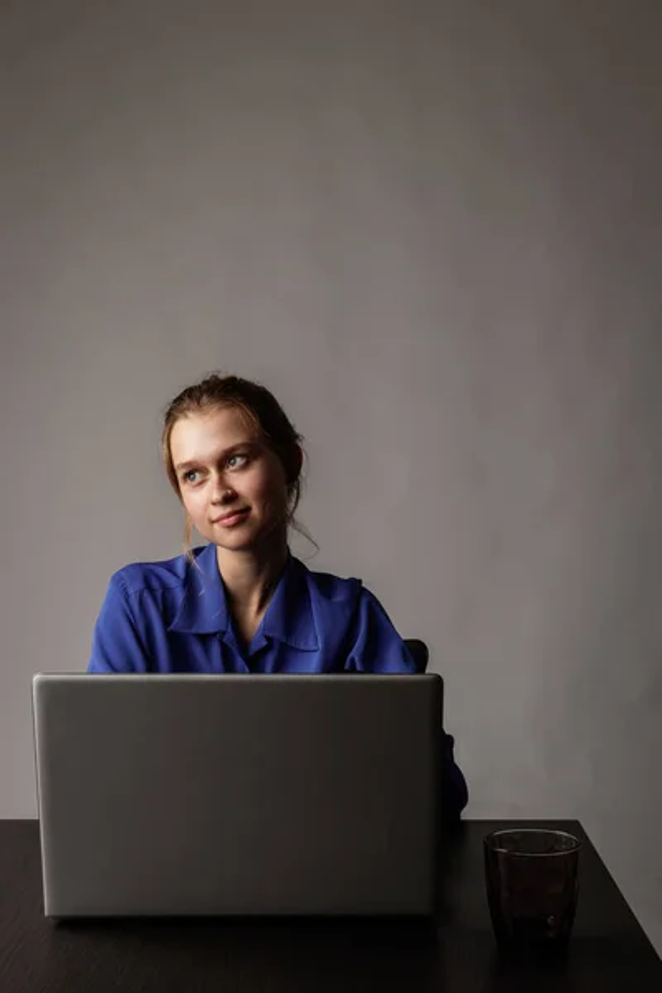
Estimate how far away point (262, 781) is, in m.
1.176
